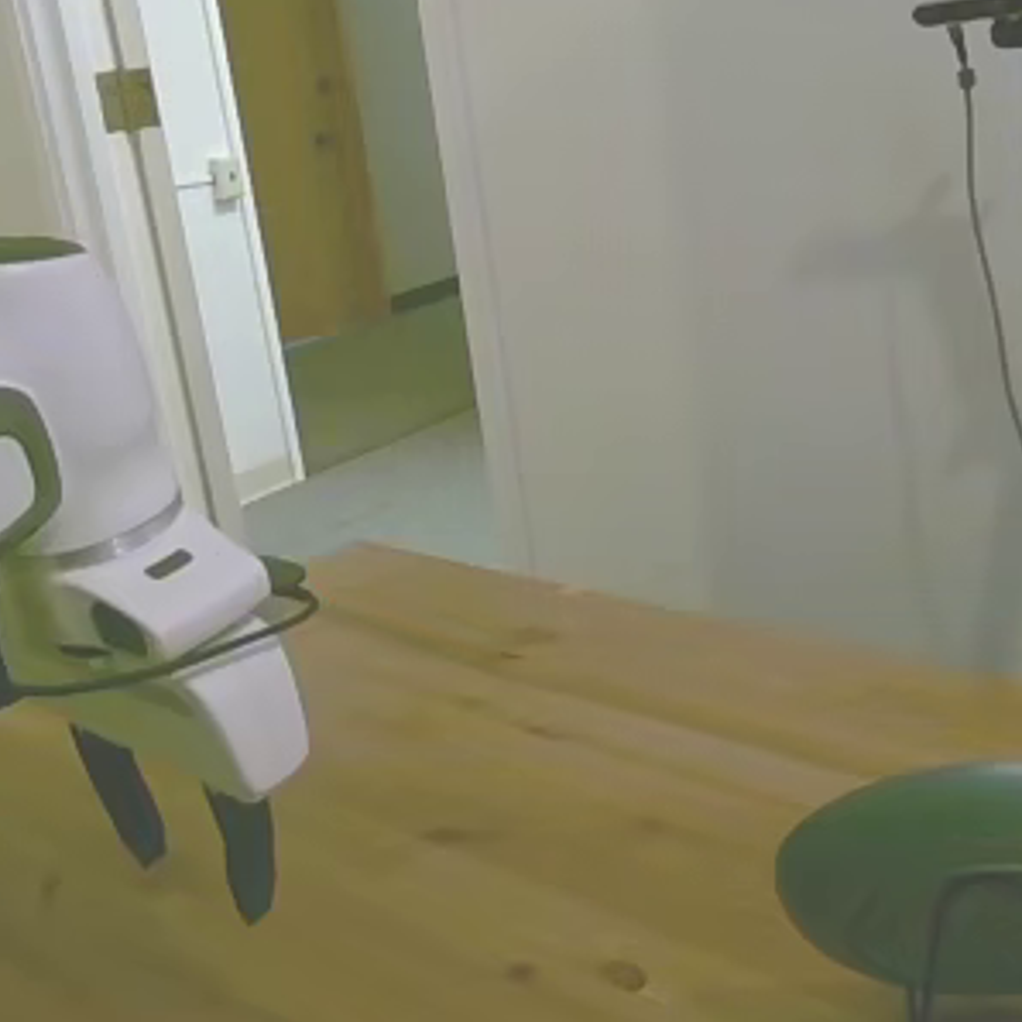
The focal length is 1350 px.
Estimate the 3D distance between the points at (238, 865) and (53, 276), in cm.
29.9
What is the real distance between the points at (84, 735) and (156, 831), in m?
0.071
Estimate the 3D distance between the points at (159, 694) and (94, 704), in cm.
6.2
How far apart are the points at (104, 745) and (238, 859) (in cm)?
10.1
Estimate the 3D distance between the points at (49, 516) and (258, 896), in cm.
24.1
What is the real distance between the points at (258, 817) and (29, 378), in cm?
24.7
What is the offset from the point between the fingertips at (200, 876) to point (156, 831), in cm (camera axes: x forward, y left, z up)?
2.3, 3.0, 1.6
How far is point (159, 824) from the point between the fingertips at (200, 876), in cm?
4.2
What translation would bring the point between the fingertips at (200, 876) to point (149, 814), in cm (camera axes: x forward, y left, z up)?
1.9, 3.3, 2.7
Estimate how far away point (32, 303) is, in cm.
55.8
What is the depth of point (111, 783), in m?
0.706
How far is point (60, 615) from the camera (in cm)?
60.0
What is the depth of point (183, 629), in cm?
57.5
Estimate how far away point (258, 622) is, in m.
0.610
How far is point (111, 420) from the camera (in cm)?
58.5
